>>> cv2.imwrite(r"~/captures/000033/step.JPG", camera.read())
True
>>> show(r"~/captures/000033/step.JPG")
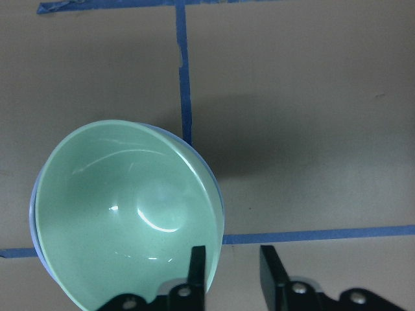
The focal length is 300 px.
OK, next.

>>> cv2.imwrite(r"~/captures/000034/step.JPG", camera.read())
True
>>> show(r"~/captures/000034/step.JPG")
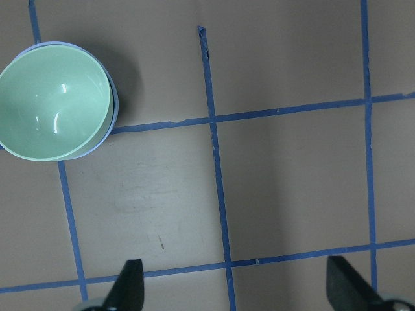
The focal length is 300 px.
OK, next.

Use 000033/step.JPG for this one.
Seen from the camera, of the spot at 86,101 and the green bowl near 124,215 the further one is the spot at 86,101.
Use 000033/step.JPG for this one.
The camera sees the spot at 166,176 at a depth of 0.269 meters.
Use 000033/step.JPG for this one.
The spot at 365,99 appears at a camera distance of 0.302 meters.
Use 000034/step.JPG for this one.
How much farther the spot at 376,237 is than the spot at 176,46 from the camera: 0.073 meters.
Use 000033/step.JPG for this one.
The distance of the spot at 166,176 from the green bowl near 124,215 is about 0.049 meters.
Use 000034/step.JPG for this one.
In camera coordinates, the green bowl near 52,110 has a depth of 0.448 meters.
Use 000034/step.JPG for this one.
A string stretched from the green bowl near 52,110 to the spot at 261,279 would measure 0.433 meters.
